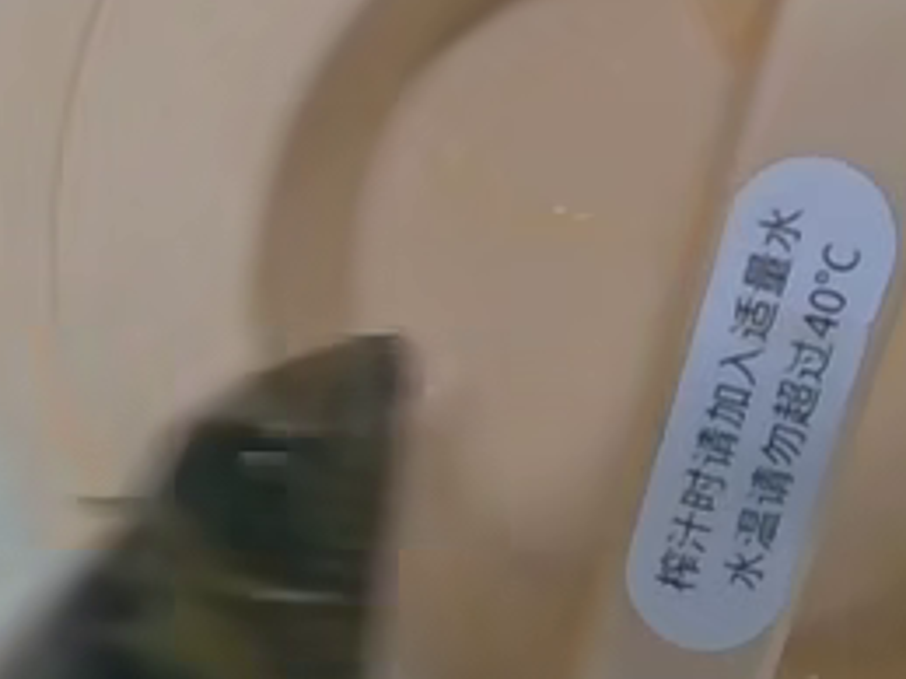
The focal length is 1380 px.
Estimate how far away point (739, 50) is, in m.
0.111
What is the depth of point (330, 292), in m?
0.116
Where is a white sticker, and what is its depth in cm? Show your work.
Location: (806, 260)
Edges: (686, 644), (835, 162)
Apparent span = sqrt((835 - 686)^2 + (644 - 162)^2) = 505 px
True span ≈ 3.8 cm
Distance from the camera = focal length * true span / apparent span = 1380 * 3.8 / 505 = 10.4 cm
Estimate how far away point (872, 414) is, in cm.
11.5
